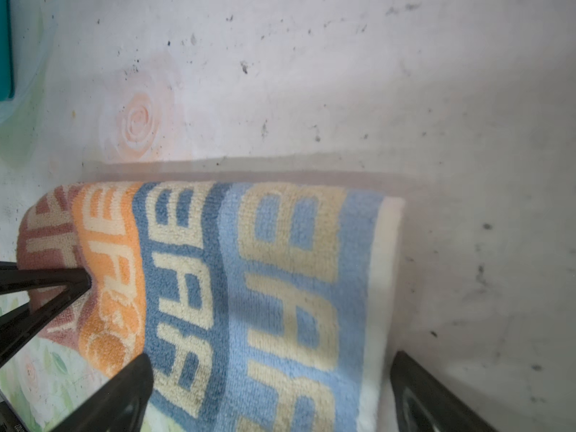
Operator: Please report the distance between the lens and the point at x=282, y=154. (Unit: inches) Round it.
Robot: 4in.
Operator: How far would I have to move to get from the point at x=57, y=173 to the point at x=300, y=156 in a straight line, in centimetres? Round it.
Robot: 24cm.
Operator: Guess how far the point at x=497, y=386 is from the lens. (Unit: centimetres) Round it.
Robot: 8cm.
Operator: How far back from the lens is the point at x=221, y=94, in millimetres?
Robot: 125mm.
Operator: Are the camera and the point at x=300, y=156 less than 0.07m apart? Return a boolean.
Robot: False
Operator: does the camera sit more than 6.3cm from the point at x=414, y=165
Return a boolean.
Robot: True
